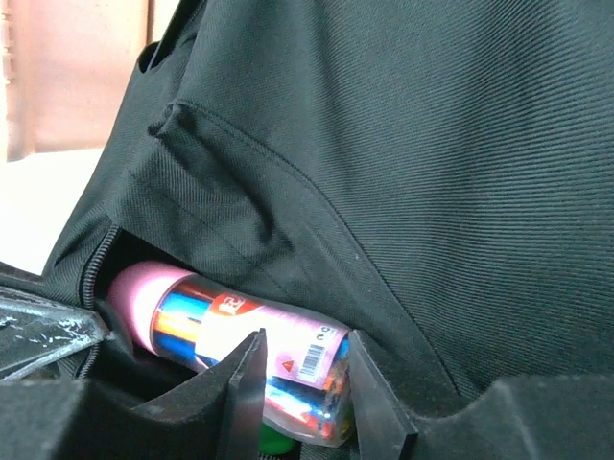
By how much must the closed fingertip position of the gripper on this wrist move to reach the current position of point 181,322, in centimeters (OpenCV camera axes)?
(-5.2, 0.0, 2.6)

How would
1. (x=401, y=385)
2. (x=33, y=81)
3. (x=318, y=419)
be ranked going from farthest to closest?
(x=33, y=81)
(x=318, y=419)
(x=401, y=385)

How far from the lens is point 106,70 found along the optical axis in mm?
334

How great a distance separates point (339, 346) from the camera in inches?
5.50

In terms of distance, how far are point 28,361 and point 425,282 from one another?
162 millimetres

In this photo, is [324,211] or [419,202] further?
[324,211]

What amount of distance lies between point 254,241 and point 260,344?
0.083m

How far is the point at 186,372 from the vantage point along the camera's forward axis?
0.190 m

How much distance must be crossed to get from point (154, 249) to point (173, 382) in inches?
2.44

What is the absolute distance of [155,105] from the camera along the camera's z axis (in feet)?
0.672

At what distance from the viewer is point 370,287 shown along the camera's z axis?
171mm

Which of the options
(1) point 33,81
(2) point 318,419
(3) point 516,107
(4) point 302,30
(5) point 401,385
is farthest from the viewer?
(1) point 33,81

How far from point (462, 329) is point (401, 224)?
0.043 metres

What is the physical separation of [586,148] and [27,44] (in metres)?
0.339

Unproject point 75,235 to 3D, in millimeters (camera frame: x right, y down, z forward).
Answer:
(-97, 2, 175)

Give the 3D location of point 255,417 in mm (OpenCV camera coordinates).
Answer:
(-14, 50, 110)

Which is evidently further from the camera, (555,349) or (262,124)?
(262,124)

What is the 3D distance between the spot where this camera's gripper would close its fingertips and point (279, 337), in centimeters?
1.0

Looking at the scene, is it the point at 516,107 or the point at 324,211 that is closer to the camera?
the point at 516,107

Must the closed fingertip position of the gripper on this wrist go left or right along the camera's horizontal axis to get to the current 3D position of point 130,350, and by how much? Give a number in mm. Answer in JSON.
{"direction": "left", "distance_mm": 76}

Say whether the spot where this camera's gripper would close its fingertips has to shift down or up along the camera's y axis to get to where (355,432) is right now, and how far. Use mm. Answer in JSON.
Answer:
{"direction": "down", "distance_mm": 36}

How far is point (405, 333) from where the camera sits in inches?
6.23

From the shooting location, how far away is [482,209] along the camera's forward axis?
0.124m

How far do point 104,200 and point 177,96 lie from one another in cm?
5.6

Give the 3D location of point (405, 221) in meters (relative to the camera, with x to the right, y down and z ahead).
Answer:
(0.037, -0.003, 0.154)

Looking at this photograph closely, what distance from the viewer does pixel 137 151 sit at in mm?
174

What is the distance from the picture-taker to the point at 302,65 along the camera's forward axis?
174 mm
